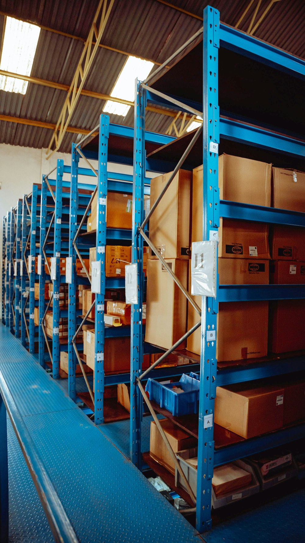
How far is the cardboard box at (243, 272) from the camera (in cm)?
268.9
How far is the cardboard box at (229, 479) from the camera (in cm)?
268.4
